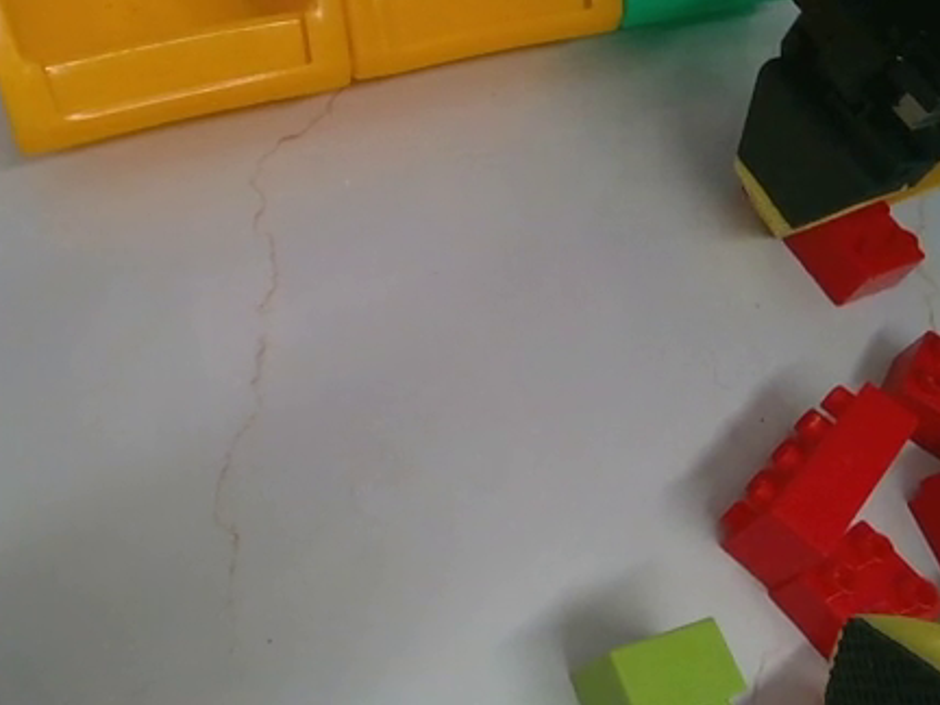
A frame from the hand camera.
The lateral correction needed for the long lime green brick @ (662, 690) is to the right.
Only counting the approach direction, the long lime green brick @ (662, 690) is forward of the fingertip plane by 85 mm.
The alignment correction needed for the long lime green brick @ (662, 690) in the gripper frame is 67 mm right and 98 mm down.
